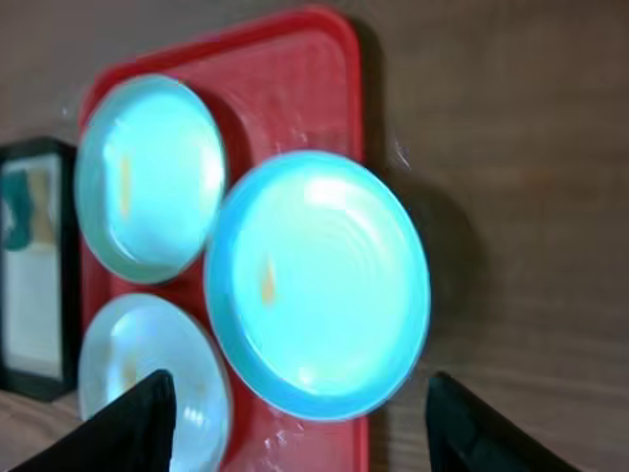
Work out how far point <261, 355> is from the camera's viewpoint. I need it in centimetres. Digits only. 33.6
Can you tell if point <185, 119> is more than 20 cm away from the camera? yes
How far into the scene is point <561, 248>, counting from the camera (centimetres)? Digits only. 25.4
